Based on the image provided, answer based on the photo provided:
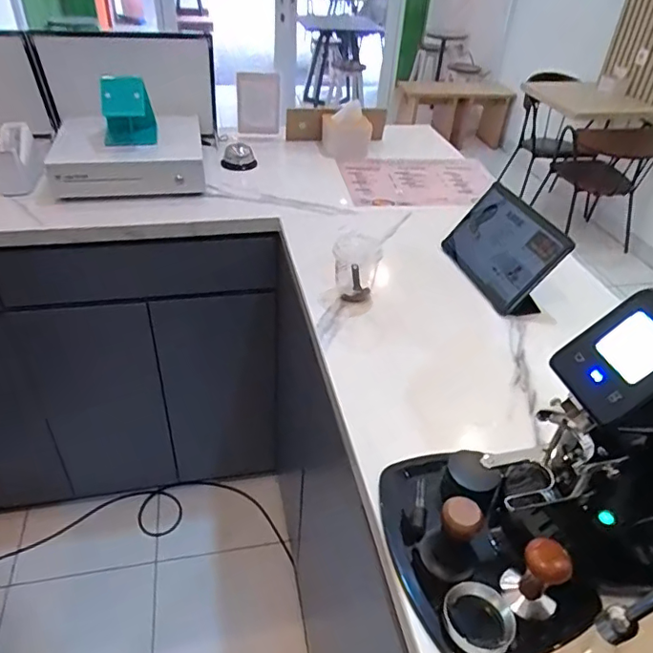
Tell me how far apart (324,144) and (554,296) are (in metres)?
0.843

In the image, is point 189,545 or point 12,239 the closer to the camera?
point 12,239

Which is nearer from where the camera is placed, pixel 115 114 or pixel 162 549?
pixel 115 114

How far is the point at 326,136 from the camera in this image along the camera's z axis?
1508mm

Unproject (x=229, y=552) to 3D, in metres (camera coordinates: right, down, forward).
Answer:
(-0.279, 0.651, 1.549)

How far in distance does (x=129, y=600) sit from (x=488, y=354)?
1192 millimetres

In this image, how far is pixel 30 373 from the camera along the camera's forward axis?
128.7 centimetres

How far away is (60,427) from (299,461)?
695mm

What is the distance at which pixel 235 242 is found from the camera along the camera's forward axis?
118.5 cm

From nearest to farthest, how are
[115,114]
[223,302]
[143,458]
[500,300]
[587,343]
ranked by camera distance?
[587,343], [500,300], [115,114], [223,302], [143,458]

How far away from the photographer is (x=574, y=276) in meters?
0.905

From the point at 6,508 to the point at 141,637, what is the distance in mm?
544

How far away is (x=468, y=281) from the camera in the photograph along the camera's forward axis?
1031 millimetres

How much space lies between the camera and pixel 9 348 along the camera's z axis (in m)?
1.216

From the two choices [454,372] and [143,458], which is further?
[143,458]

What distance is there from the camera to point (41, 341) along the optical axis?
4.033 ft

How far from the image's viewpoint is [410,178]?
1378mm

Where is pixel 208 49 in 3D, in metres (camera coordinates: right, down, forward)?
(-0.300, -0.706, 1.368)

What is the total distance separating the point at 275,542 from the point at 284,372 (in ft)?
1.659

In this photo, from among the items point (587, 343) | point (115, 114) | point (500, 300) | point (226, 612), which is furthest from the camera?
point (226, 612)

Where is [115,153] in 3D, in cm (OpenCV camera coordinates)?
(-44.6, -36.6, 113.5)

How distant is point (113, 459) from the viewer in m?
1.551

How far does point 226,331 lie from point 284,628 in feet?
2.574
